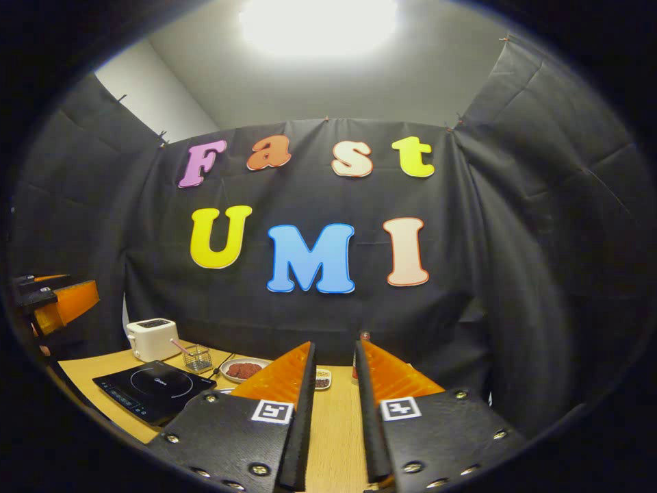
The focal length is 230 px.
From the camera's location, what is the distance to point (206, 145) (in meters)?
1.00

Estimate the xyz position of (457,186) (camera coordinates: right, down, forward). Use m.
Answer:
(0.563, -0.301, 0.817)

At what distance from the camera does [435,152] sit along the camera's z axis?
88.4cm

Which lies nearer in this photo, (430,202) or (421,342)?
(421,342)

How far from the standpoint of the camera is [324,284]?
816 millimetres

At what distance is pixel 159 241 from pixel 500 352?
1.58 meters

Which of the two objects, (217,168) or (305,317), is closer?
(305,317)

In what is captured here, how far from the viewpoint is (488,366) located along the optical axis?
22.24 inches

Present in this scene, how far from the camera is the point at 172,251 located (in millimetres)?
887

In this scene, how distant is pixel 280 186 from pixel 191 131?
7.539 feet

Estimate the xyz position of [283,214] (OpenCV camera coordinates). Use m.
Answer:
(-0.184, -0.149, 0.887)

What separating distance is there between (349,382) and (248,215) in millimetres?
836

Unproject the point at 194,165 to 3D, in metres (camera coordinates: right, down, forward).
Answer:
(-0.730, -0.507, 0.971)

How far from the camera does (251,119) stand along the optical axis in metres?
2.38

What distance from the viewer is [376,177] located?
0.88 m

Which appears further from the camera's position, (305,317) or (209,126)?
(209,126)

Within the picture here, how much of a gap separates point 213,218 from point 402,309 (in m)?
0.92

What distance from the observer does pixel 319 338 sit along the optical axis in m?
0.78

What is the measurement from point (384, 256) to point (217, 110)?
9.792 ft

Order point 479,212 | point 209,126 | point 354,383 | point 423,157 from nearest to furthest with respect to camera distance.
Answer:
point 354,383 < point 479,212 < point 423,157 < point 209,126

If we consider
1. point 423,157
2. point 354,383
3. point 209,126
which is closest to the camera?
point 354,383

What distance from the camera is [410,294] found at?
77.4cm

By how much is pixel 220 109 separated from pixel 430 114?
103.29 inches
